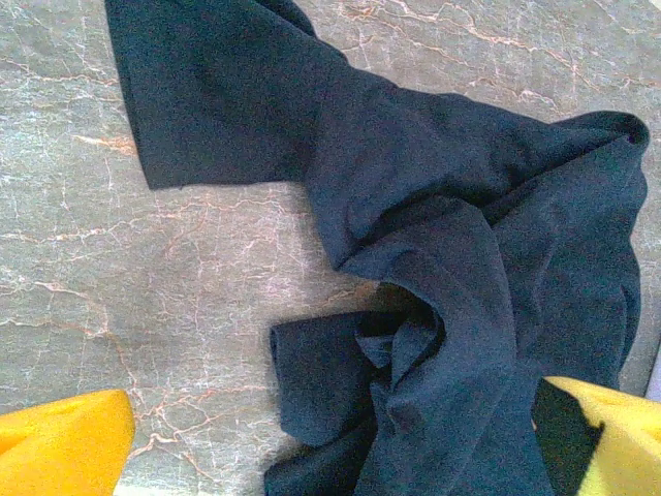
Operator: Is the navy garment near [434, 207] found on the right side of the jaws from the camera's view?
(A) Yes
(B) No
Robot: (A) Yes
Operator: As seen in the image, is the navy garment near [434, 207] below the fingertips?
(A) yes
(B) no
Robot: (B) no
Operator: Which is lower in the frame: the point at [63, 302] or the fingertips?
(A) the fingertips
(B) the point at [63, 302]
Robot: (A) the fingertips
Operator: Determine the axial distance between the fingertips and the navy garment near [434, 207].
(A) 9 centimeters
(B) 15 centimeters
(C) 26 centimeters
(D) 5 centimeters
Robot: (B) 15 centimeters
